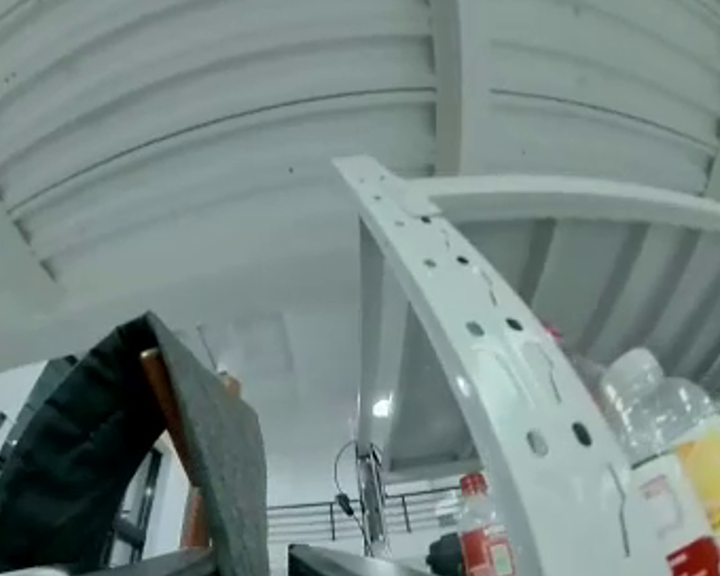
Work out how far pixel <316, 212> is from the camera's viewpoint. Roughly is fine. 4 feet
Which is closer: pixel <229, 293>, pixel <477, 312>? pixel <477, 312>
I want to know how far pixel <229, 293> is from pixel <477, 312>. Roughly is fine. 4 feet
